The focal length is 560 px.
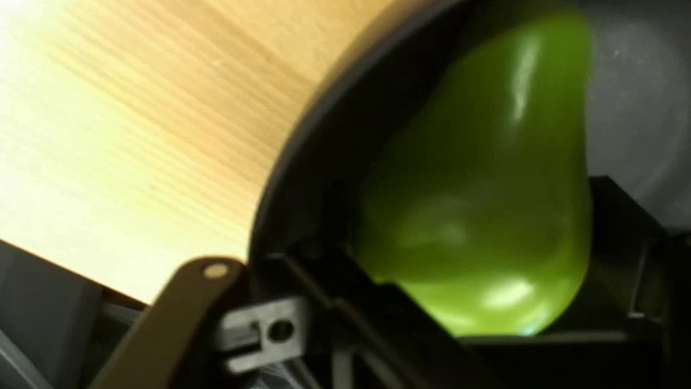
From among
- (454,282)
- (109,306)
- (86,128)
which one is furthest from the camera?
(109,306)

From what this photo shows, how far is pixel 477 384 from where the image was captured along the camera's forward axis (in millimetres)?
75

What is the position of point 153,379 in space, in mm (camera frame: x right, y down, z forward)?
(-29, 28, 86)

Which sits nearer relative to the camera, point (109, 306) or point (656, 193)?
point (656, 193)

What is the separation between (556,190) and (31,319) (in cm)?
114.4

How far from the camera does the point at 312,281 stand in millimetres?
108

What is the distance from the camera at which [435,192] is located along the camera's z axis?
0.440ft

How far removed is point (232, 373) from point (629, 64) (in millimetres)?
137

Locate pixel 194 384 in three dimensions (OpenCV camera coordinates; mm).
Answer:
(-24, 31, 92)

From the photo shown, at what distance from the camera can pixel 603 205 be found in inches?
5.54

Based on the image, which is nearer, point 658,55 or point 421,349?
point 421,349

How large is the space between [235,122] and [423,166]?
0.223ft

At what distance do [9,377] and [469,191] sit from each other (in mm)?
1137

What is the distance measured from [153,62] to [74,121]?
0.114 ft

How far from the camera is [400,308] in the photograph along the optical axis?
92 mm

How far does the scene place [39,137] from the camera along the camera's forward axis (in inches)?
7.11

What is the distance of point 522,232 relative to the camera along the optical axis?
13.1 centimetres

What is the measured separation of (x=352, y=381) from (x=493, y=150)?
0.065 metres

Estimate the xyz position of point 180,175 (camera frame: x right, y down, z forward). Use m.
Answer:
(-0.054, -0.006, 0.189)

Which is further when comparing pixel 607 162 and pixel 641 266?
pixel 607 162

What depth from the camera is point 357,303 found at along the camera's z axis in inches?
3.70

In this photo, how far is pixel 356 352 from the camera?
90 mm

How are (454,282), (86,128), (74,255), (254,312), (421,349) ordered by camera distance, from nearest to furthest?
(421,349) → (254,312) → (454,282) → (86,128) → (74,255)
